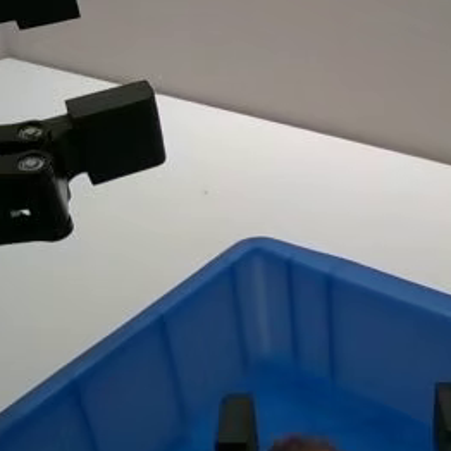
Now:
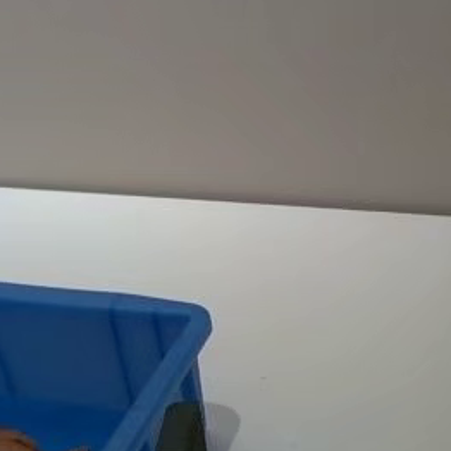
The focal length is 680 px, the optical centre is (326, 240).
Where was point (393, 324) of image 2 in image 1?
out of view
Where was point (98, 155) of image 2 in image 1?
[430, 117]
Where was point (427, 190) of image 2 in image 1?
out of view
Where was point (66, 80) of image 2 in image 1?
[416, 29]
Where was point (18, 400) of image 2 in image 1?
[337, 387]
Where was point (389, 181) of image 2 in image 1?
out of view
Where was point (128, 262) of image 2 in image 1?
out of view
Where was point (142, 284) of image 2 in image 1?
out of view
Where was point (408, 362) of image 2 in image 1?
out of view
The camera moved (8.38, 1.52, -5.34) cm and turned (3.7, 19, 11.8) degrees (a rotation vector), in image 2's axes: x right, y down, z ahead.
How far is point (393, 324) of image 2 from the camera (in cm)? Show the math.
Same point in image 1: out of view, so can't triangulate
Depth by eye ≈ 42.9 cm
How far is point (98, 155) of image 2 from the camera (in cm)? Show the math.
Same point in image 1: (430, 117)
Lens distortion: small
With the camera's turn undone = (430, 117) rotated by (-3.7, -19, -11.8) degrees = (181, 166)
Shift in x = 181 − 98 = 83 px
Pixels from centre = 181 − 326 = -145 px
Depth = (focal length × move right − pixels from centre × move ahead) ÷ shift = (680 × 8.38 − (-145) × (-5.34)) ÷ 83 = (5698.4 − 774.3) ÷ 83 = 4924.1 ÷ 83 = 59.3 cm
